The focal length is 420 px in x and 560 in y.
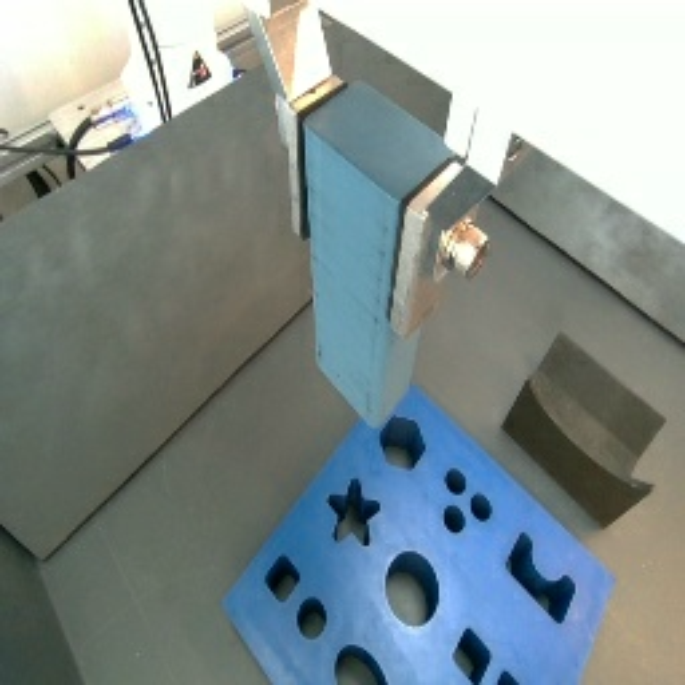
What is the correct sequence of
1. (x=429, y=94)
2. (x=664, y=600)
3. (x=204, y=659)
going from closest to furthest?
(x=204, y=659) → (x=664, y=600) → (x=429, y=94)

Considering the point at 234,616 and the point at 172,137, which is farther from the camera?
the point at 172,137

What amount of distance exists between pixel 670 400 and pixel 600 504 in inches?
6.54

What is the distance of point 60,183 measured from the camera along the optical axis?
2.559 ft

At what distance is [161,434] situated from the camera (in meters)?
0.431

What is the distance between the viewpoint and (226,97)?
0.450 metres

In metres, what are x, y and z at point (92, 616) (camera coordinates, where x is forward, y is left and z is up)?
(0.364, 0.213, -0.179)

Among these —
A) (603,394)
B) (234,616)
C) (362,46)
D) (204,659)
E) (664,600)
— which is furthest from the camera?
(362,46)

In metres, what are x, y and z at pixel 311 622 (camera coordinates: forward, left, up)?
(0.354, 0.019, -0.176)

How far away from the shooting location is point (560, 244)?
575 mm

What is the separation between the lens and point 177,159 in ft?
1.401

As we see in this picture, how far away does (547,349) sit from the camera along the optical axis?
500 mm

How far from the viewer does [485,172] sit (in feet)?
0.328

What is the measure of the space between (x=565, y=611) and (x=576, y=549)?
0.040 meters

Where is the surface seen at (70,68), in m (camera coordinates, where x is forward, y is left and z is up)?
(0.755, 0.479, 0.379)

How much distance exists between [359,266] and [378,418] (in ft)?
0.205

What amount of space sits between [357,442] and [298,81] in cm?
29.2

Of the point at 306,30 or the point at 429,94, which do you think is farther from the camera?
the point at 429,94

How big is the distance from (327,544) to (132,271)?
0.884 ft

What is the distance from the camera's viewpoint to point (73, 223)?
38.1 cm

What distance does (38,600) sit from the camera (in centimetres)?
35.6

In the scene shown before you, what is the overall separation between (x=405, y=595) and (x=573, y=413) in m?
0.242

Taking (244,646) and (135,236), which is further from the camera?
(135,236)
